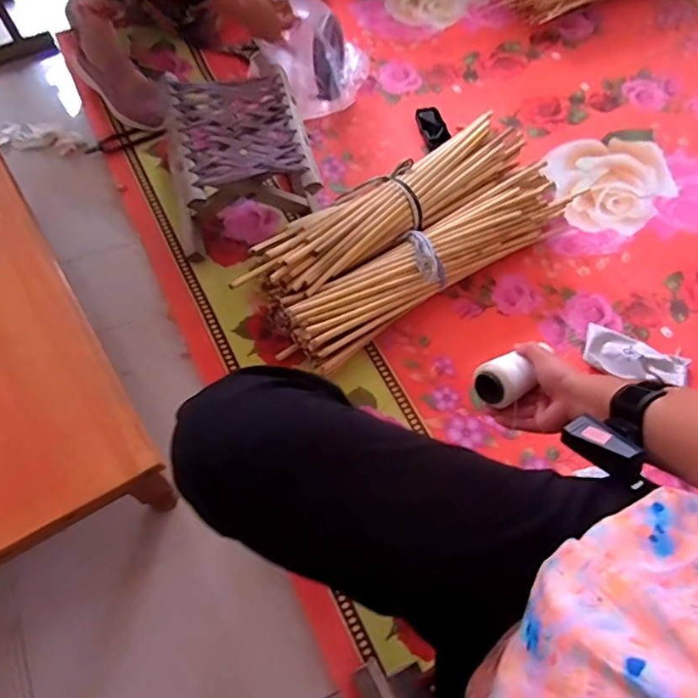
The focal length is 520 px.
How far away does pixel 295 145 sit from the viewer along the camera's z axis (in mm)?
869

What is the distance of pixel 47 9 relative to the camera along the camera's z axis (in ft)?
4.432

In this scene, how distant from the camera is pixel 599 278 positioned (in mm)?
984

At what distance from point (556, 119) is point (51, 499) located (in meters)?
1.189

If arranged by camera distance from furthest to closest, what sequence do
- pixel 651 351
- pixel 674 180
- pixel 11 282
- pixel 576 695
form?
pixel 674 180
pixel 651 351
pixel 11 282
pixel 576 695

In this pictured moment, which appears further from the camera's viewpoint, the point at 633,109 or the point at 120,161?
the point at 633,109

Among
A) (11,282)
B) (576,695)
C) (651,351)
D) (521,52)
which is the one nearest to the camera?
(576,695)

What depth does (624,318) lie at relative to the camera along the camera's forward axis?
947 mm

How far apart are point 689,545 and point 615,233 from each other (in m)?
0.807

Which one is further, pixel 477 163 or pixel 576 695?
pixel 477 163

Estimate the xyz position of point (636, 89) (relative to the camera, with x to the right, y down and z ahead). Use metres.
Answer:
(0.653, -0.588, 1.231)

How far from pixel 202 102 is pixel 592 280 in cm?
75.9

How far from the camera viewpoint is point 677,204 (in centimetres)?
107.4

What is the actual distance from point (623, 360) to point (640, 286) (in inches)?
7.16

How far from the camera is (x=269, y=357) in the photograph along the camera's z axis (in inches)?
33.90

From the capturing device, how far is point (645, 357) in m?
0.892

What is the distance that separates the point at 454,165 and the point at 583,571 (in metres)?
0.833

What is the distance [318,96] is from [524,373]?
75.2 cm

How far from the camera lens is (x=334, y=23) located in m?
1.042

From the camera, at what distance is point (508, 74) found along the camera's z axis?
123.7cm

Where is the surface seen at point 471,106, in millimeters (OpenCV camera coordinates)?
(263, -519, 1152)

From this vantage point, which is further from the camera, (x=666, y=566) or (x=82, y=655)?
(x=82, y=655)

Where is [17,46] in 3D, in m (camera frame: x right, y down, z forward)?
(-0.721, -0.656, 1.142)
